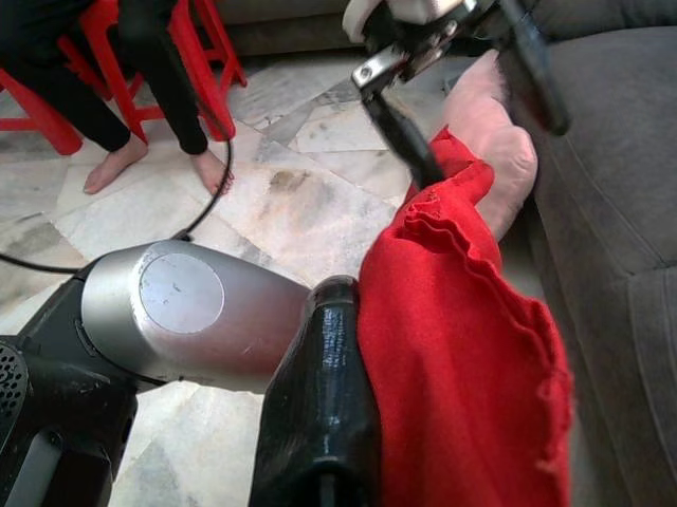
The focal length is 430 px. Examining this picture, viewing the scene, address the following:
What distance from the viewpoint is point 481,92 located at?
0.932 metres

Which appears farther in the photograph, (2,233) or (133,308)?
(2,233)

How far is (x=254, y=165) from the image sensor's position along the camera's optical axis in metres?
1.275

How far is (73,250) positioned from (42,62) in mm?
485

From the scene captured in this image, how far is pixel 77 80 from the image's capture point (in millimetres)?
1159

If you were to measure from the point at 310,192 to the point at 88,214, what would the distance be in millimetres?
666

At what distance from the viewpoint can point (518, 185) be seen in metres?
0.779

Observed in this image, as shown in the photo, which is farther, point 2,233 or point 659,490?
point 2,233

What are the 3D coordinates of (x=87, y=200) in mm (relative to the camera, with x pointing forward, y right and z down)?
(1293, -765, -147)

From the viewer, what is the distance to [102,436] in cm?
22.3

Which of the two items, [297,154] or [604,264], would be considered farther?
[297,154]

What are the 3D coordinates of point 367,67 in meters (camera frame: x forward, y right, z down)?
(0.222, 0.015, -0.095)

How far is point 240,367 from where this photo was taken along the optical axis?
0.285m

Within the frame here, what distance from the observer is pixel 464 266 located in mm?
69

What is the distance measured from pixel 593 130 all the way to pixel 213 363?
681 millimetres

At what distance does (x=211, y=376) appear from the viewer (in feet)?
0.908

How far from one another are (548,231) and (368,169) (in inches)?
22.73

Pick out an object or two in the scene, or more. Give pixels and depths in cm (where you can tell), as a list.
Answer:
- red stool (201, 52): 119.1 cm
- cloth (467, 359)
